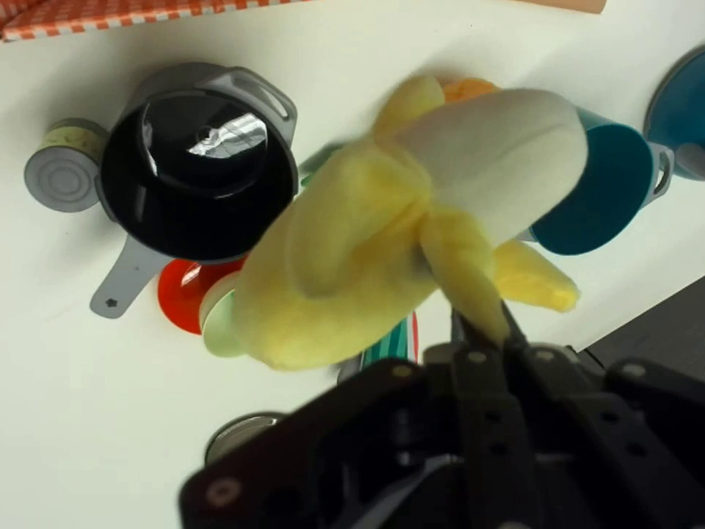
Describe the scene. A dark gripper holds a soft yellow and white plush toy that looks like a peeled banana. Behind it on a white surface are a grey pot with a black inside, a teal pot, a small can and some colourful dishes. An orange-red and white checked cloth is at the top edge.
Checking: how far is the spot at column 583, row 119 from my camera right now in inches? Just the number. 16.1
The spot at column 468, row 52 or the spot at column 528, row 365: which one is nearer the camera? spot at column 528, row 365
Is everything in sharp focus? No, the nearest things are blurry.
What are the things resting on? They are on a plain white surface.
Could you check which is nearer to the camera, the pot at column 199, row 214 or the spot at column 32, row 402? pot at column 199, row 214
